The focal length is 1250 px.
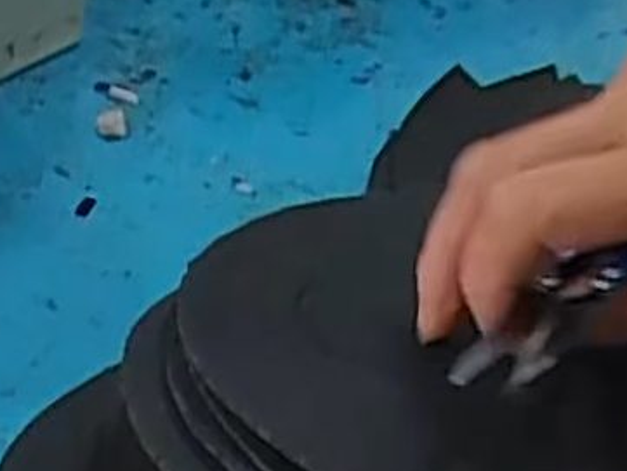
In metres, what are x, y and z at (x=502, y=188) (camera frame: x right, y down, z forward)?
(0.044, -0.011, 0.311)

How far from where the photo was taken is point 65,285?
0.48 meters

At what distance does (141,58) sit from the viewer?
645 millimetres

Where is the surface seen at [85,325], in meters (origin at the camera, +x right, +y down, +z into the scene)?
(-0.086, 0.034, 0.466)

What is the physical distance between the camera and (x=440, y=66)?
2.352 feet

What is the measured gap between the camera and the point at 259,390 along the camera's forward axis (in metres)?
0.32

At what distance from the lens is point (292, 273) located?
366 millimetres

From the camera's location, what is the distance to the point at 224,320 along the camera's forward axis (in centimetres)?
34.6

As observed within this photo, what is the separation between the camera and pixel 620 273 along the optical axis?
31.1 centimetres

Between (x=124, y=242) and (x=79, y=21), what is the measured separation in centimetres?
16.7

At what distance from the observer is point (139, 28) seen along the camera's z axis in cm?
67.3

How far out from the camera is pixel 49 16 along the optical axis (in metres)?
0.61

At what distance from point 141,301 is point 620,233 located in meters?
0.23

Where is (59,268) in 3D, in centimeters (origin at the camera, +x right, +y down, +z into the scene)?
(-10.1, 1.3, 49.1)

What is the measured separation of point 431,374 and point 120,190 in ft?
0.79
